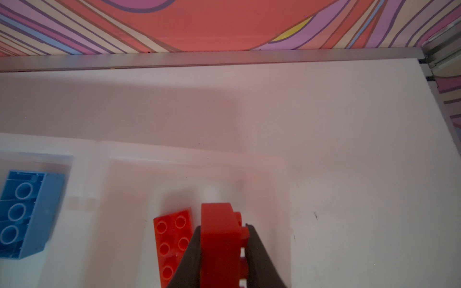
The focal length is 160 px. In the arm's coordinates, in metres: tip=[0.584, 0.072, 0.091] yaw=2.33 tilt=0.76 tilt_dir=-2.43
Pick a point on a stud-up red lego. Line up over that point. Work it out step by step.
Stud-up red lego: pixel (173, 225)
Going straight down, the gripper lands at: (219, 235)
Error right in the picture ≈ -0.038 m
Error up in the picture ≈ -0.002 m
Picture right, in the arm's axes = (cos(yaw), sin(yaw)) = (cos(2.33), sin(2.33)) = (-0.688, 0.725)
Picture up, in the arm's axes = (-sin(yaw), cos(yaw)) = (-0.725, -0.688)
Move = error right × picture right + error up × picture up = -0.038 × (-0.688, 0.725) + (-0.002) × (-0.725, -0.688) = (0.028, -0.026) m
Goal = tip + move = (0.584, 0.072) + (0.028, -0.026) = (0.612, 0.046) m
Length of the move = √(0.028² + (-0.026)²) = 0.038 m
Lined up before the move (within 0.02 m)? 0.038 ≥ 0.02, so no
